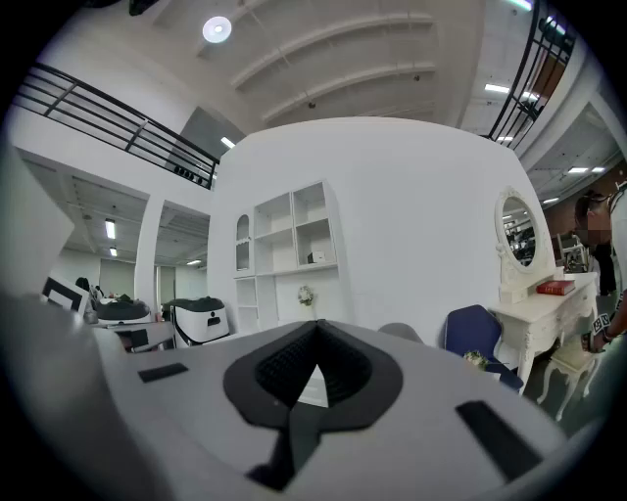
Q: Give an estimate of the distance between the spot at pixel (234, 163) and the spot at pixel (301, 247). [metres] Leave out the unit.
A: 2.12
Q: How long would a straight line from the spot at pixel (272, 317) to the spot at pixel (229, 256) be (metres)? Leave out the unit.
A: 0.98
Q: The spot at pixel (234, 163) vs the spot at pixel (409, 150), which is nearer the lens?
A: spot at pixel (409, 150)
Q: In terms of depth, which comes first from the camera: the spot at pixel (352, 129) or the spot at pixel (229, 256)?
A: spot at pixel (352, 129)
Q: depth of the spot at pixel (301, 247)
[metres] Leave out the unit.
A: 1.09
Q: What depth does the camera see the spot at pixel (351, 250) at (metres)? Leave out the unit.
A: 1.12
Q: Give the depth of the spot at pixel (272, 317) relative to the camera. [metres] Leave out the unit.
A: 1.23
